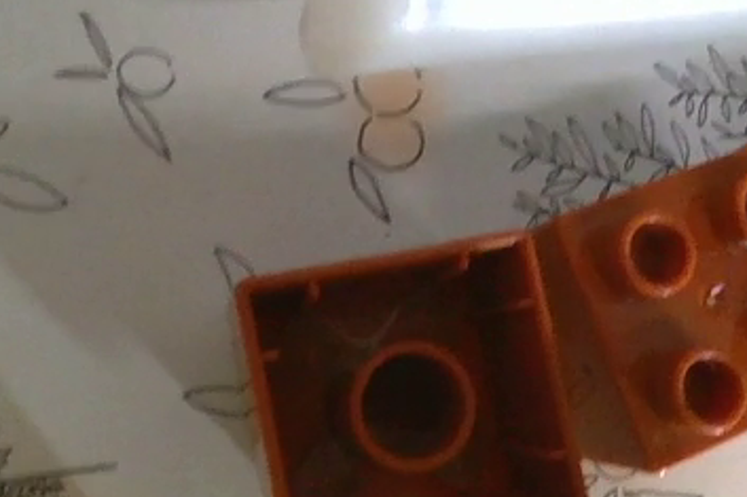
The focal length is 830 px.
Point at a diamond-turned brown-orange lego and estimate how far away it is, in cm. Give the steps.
Position in the image: (699, 320)
Edge pixels: (645, 186), (735, 434)
Size in the image = sqrt((735 - 645)^2 + (434 - 186)^2) = 264 px
Actual size: about 3.0 cm
Distance from the camera = focal length * actual size / size in the image = 830 * 3.0 / 264 = 9.4 cm
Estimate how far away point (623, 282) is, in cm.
9.1
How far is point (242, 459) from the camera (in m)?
0.10
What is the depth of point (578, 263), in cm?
9.4
